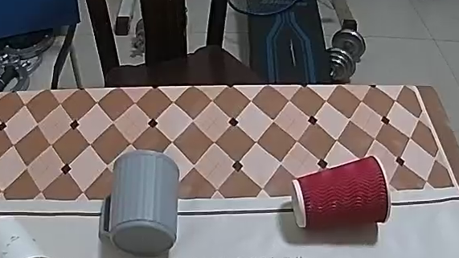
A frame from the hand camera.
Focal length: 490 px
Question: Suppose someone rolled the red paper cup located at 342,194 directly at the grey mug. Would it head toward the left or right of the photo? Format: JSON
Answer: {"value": "left"}

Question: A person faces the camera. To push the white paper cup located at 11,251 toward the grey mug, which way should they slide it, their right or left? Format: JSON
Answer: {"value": "left"}

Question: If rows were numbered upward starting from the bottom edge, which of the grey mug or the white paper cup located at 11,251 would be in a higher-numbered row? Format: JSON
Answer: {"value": "the grey mug"}

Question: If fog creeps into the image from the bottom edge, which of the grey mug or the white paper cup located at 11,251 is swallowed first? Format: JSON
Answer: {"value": "the white paper cup"}

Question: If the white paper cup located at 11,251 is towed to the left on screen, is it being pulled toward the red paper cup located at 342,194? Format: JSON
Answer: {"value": "no"}

